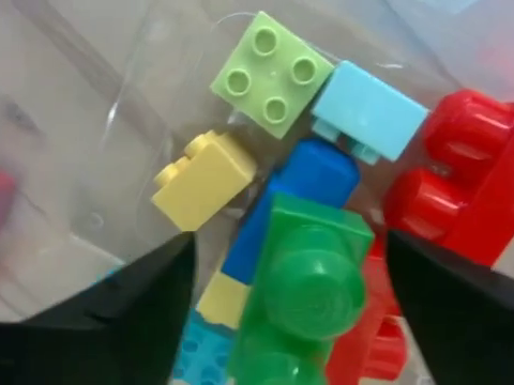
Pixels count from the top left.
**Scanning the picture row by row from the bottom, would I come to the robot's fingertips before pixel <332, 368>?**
no

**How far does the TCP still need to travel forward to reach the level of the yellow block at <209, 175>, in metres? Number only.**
0.018

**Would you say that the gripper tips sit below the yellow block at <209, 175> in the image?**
yes

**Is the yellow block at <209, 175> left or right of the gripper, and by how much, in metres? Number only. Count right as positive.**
-0.030

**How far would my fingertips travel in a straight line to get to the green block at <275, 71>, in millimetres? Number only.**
61

